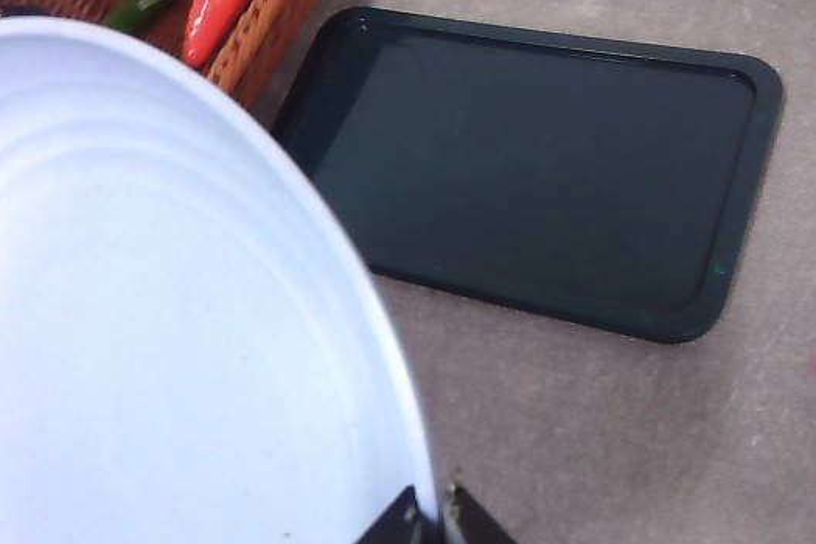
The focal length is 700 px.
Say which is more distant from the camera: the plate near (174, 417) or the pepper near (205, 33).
I think the pepper.
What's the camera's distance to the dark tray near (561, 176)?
I'd estimate 37.3 centimetres.
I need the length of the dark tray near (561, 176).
I'd say 26.8 centimetres.
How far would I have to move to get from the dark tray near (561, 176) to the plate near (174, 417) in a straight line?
The distance is about 26.7 centimetres.
